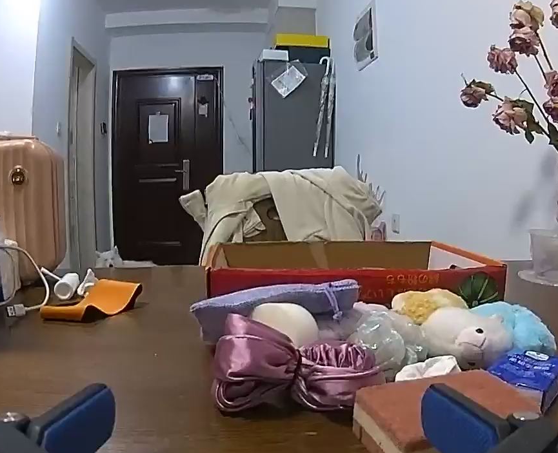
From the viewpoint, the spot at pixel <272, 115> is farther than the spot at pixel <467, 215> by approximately 176 centimeters.
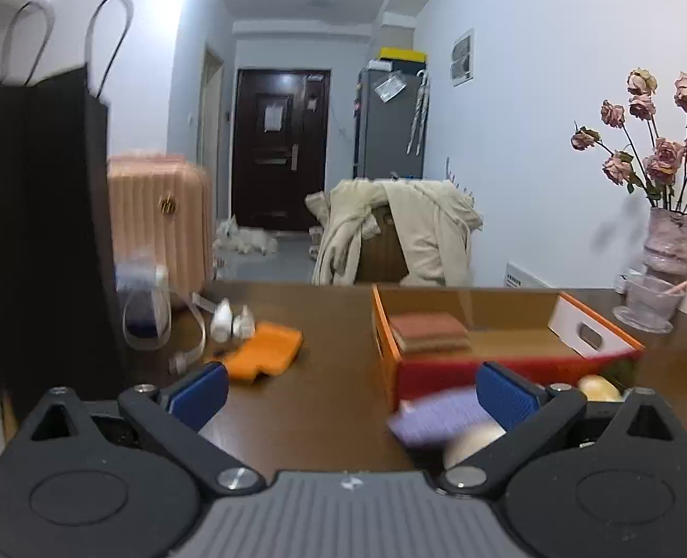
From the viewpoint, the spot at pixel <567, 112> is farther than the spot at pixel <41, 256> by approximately 96 centimeters.
